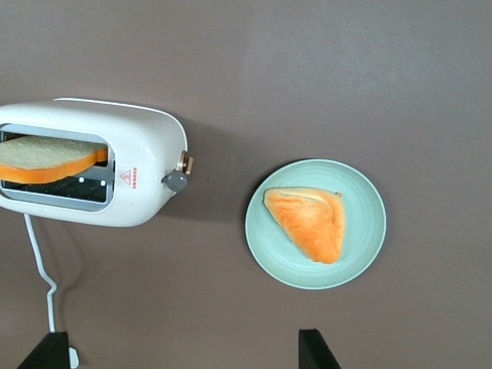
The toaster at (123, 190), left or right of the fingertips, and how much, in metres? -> left: 0.090
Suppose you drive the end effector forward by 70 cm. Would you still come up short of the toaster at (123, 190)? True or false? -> False.
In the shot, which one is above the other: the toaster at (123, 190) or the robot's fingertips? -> The toaster at (123, 190).
